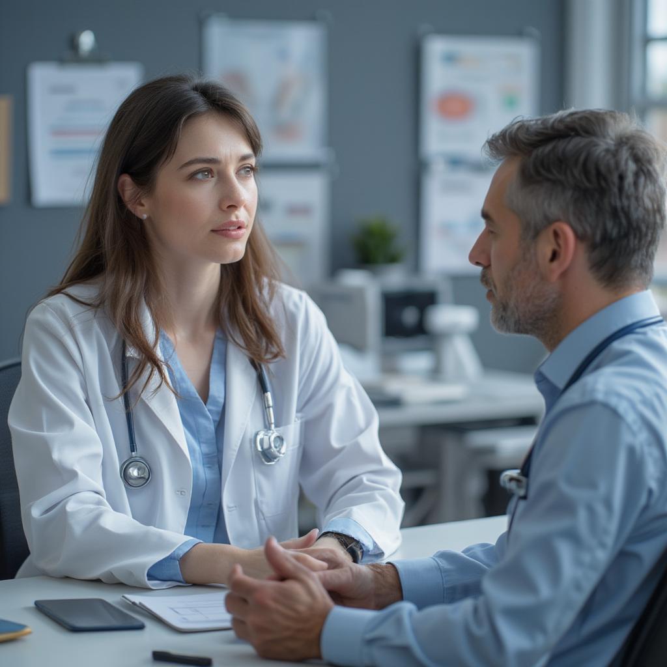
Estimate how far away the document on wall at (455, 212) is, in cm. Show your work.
Edge pixels: (458, 165), (443, 275)
True size across the line of sight ≈ 33.3 cm
Size in pixels = √((458 − 443)² + (275 − 165)²) = 111 px
Focal length ≈ 1850 px
Depth = focal length × true size ÷ size in pixels = 1850 × 33.3 ÷ 111 = 555.0 cm
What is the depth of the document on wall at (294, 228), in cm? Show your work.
Edge pixels: (297, 168), (297, 287)
True size across the line of sight ≈ 33.5 cm
Size in pixels = 287 − 168 = 119 px
Depth = focal length × true size ÷ size in pixels = 1850 × 33.5 ÷ 119 = 520.8 cm
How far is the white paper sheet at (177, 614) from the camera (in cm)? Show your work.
Edge pixels: (124, 598), (224, 595)
True size across the line of sight ≈ 13.3 cm
Size in pixels = √((224 − 124)² + (598 − 595)²) = 100 px
Depth = focal length × true size ÷ size in pixels = 1850 × 13.3 ÷ 100 = 246.1 cm
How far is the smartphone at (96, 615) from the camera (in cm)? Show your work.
Edge pixels: (34, 602), (144, 627)
True size across the line of sight ≈ 14.8 cm
Size in pixels = √((144 − 34)² + (627 − 602)²) = 113 px
Depth = focal length × true size ÷ size in pixels = 1850 × 14.8 ÷ 113 = 242.3 cm
